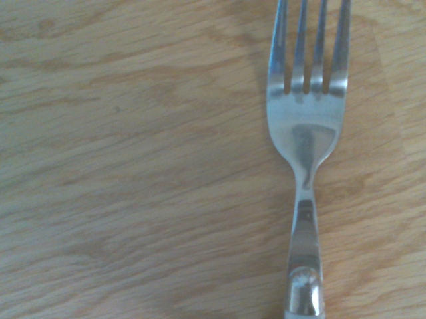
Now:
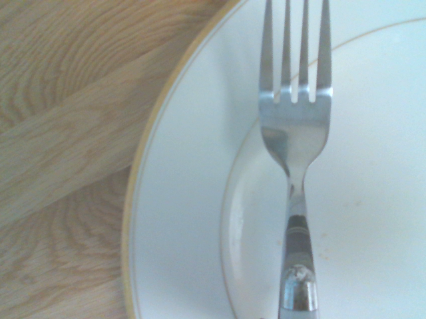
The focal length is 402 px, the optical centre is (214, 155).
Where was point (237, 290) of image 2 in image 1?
out of view
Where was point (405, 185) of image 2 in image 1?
out of view
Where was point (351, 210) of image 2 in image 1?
out of view
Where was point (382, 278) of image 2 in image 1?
out of view
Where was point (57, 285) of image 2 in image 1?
out of view
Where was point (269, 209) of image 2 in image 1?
out of view
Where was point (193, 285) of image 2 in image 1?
out of view
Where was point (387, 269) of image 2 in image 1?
out of view
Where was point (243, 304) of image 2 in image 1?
out of view
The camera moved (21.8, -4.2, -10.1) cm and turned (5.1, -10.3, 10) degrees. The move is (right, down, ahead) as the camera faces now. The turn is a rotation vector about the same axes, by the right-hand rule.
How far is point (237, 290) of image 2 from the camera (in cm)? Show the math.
In image 1: out of view, so can't triangulate
Depth ≈ 17.5 cm
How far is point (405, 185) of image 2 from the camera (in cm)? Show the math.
In image 1: out of view, so can't triangulate
Depth ≈ 16.7 cm
